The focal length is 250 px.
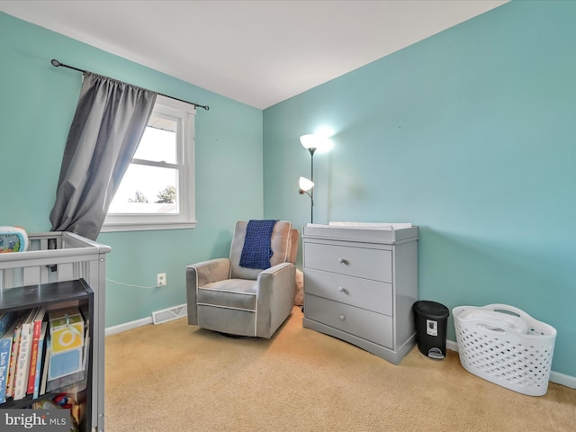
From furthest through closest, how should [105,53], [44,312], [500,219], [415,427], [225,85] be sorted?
1. [225,85]
2. [105,53]
3. [500,219]
4. [415,427]
5. [44,312]

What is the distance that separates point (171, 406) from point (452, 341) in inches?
73.7

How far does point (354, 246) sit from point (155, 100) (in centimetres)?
213

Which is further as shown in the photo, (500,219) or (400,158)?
(400,158)

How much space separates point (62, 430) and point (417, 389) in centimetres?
165

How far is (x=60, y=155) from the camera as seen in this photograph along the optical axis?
186cm

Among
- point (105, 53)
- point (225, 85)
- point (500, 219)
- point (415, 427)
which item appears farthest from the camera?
point (225, 85)

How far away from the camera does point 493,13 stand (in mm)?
1636

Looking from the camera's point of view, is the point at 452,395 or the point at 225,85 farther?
the point at 225,85

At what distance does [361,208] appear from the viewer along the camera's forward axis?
2330 millimetres

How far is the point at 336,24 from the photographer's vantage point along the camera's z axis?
1795mm

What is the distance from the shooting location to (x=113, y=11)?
1662mm

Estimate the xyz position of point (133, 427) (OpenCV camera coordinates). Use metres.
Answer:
(-0.71, 0.98, 1.16)

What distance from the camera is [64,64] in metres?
1.84

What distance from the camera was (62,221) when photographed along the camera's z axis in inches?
72.0

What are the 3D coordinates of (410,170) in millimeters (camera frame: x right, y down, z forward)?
(993, -367, 2021)

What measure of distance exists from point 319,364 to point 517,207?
1.61 meters

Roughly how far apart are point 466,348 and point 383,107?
1890 millimetres

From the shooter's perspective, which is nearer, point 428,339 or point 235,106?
point 428,339

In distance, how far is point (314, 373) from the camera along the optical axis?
155cm

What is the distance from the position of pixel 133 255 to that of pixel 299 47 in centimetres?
224

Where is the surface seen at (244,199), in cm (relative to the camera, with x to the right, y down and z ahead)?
(-53, -20, 305)

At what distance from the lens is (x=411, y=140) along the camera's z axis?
6.60 ft
